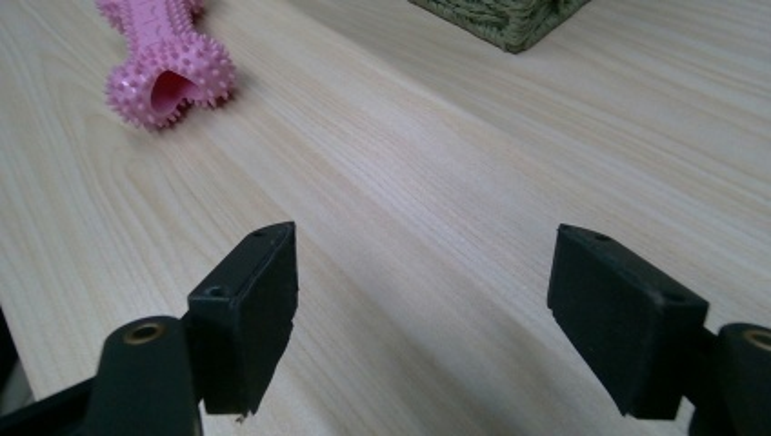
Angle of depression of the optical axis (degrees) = 59
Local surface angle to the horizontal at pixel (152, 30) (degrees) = 1
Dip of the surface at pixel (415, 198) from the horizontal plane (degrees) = 0
